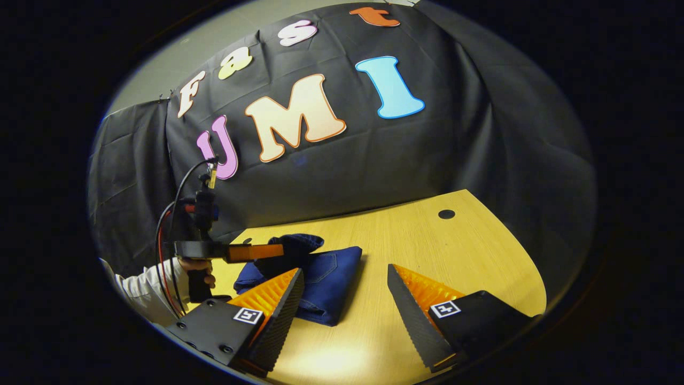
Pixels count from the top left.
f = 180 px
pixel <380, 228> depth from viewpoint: 53.6 centimetres
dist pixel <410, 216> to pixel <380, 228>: 11.4 centimetres
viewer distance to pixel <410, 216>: 54.3 centimetres
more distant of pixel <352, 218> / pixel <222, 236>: pixel <222, 236>
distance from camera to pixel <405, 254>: 39.0 centimetres
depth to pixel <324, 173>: 63.0 centimetres
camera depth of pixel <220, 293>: 37.5 centimetres
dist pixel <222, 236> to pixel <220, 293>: 62.8 centimetres
